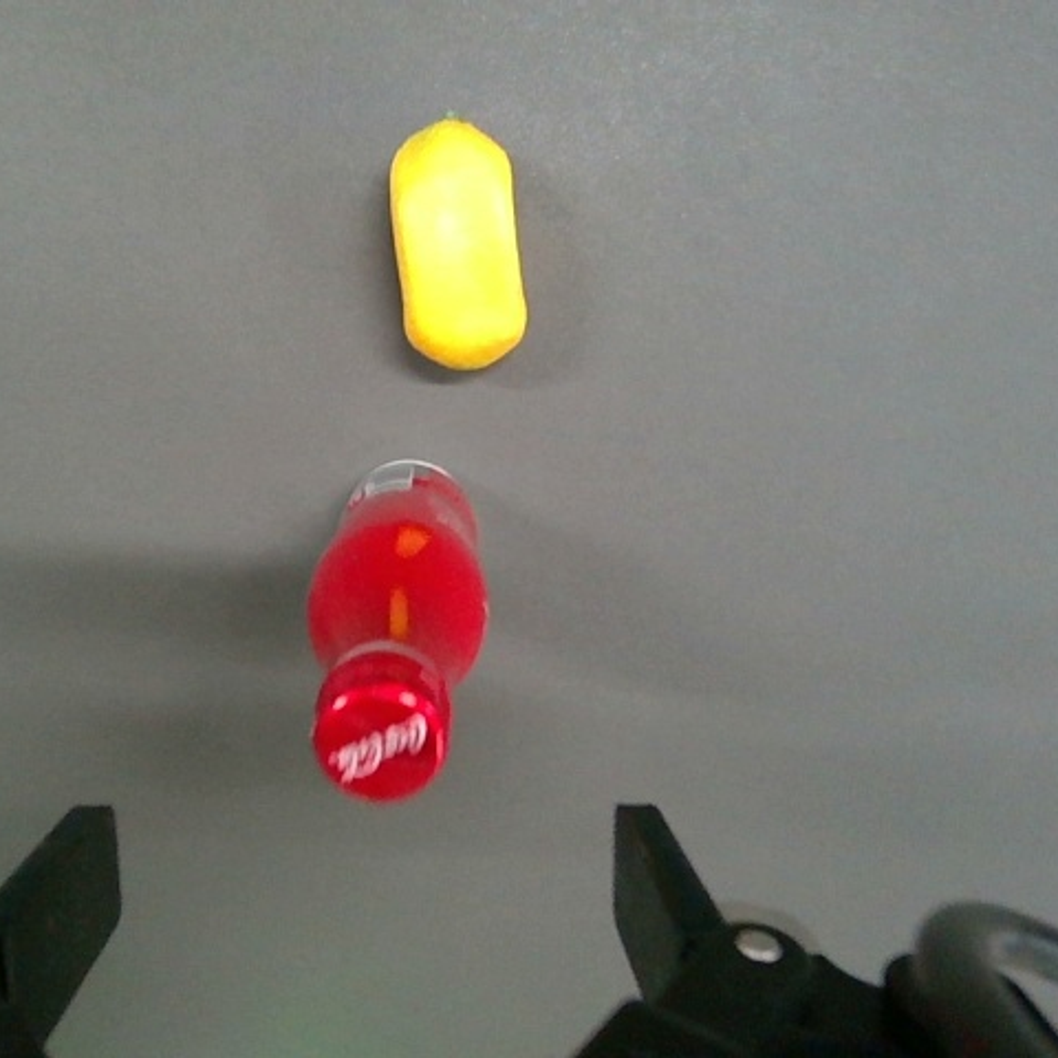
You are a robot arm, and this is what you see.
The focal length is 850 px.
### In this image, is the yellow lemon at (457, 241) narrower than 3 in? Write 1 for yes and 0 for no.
1

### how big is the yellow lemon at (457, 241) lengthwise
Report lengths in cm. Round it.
Approx. 8 cm.

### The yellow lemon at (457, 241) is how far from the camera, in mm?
Approx. 276 mm.

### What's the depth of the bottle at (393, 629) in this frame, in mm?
Approx. 201 mm.

